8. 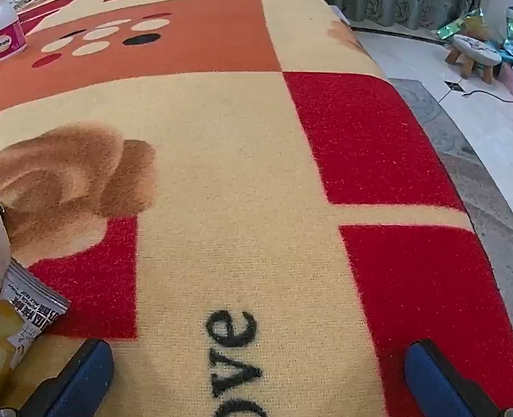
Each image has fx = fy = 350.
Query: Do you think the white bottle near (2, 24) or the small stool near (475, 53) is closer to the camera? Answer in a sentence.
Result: The white bottle is closest.
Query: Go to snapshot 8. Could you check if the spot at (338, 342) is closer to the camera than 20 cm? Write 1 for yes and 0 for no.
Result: 1
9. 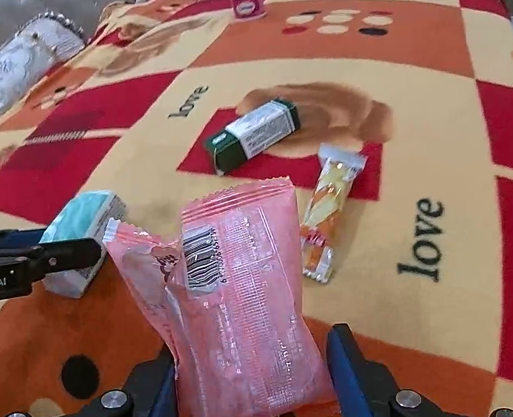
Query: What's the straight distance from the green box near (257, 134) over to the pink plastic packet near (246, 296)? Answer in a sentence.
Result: My estimate is 16.9 cm.
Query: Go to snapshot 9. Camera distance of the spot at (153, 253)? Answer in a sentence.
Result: That's 11.3 cm.
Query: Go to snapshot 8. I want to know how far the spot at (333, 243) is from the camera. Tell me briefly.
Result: Roughly 13.5 cm from the viewpoint.
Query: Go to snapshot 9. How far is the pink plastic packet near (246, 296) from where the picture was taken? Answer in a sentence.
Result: I'd say 11.0 cm.
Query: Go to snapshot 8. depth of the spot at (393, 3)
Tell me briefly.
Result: Looks like 171.2 cm.
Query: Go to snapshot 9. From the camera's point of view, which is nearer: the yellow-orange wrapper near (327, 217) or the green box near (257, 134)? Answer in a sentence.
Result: Pretty sure it's the yellow-orange wrapper.
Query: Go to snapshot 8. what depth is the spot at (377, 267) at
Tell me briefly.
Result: About 12.8 cm from the camera.
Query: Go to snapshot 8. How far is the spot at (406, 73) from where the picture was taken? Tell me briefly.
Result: 133.9 cm, roughly.
